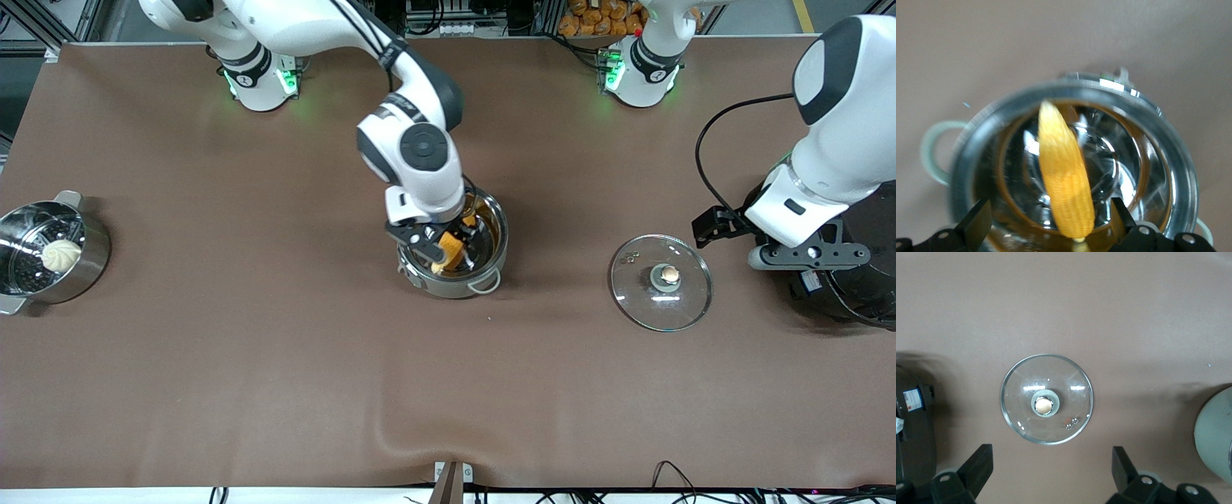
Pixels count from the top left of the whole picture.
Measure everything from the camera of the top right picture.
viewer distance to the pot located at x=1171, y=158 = 18.9 cm
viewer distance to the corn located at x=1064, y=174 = 19.6 cm
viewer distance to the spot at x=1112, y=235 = 24.6 cm
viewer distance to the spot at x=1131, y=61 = 28.9 cm
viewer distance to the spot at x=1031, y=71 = 30.0 cm
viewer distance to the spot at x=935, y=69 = 30.8 cm
